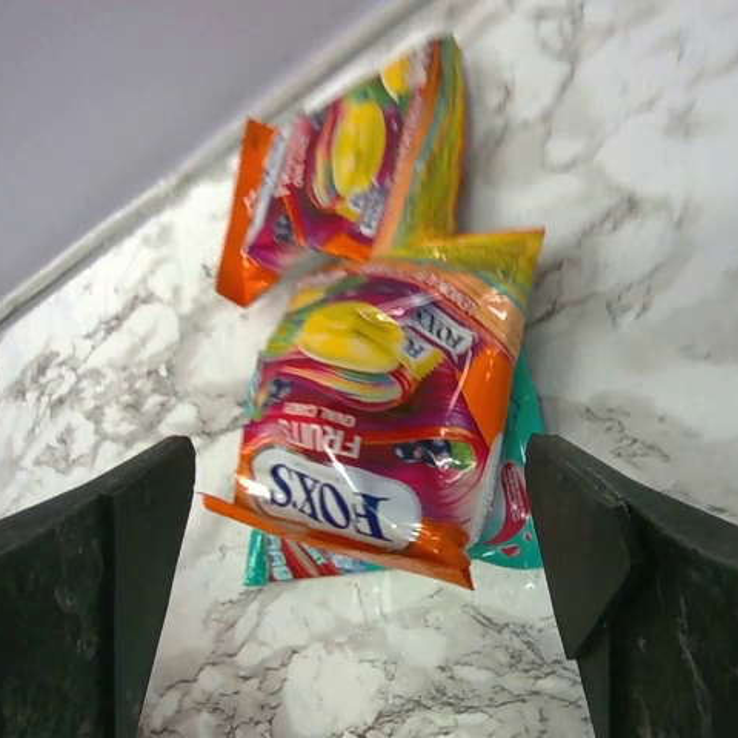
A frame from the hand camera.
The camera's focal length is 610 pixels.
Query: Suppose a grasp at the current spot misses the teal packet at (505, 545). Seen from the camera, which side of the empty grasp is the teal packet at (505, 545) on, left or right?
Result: Right
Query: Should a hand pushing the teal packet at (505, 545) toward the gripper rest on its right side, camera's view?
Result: Yes
